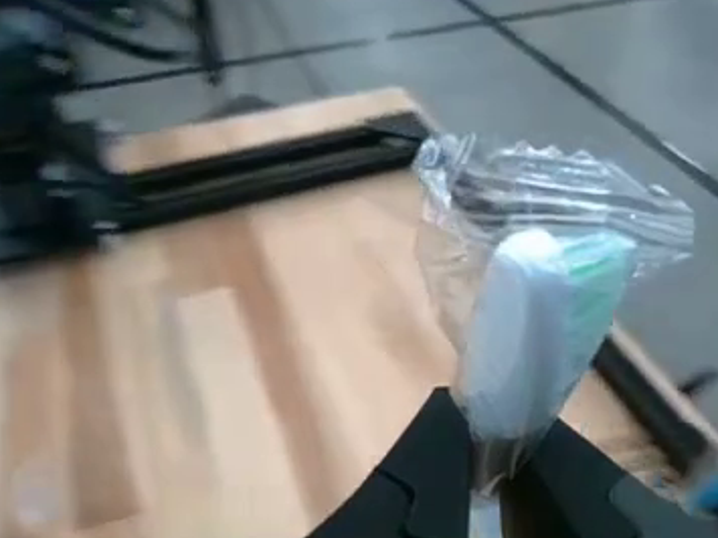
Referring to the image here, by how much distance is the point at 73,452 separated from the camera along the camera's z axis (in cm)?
44.1

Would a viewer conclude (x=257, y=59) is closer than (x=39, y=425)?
No

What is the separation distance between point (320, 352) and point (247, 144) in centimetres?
29.7

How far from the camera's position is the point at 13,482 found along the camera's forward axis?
1.398ft

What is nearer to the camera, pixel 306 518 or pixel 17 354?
pixel 306 518

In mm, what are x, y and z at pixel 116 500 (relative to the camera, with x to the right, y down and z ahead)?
(-148, 143, 412)

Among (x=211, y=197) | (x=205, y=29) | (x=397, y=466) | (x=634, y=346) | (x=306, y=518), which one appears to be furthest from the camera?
(x=205, y=29)

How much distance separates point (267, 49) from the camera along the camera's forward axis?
9.741ft

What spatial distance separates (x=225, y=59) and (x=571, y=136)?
1.501 meters

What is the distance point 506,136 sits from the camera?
2340 millimetres

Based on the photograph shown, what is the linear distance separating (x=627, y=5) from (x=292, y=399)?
341.8cm

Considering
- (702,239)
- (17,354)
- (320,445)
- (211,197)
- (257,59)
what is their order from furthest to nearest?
(257,59)
(702,239)
(211,197)
(17,354)
(320,445)

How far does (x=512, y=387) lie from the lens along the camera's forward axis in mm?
78

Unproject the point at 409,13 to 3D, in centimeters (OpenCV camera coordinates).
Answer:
(25.4, -123.1, 322.5)

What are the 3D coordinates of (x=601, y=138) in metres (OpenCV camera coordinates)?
(0.875, -0.468, 2.315)

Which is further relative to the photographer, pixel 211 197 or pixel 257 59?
pixel 257 59

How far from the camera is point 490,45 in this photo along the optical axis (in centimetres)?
293.9

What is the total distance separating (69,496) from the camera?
0.416 metres

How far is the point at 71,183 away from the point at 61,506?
0.964 ft

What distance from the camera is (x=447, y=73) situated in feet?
8.954

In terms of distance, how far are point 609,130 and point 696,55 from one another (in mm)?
850

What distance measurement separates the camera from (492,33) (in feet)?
9.951

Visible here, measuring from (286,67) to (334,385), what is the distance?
8.336 feet
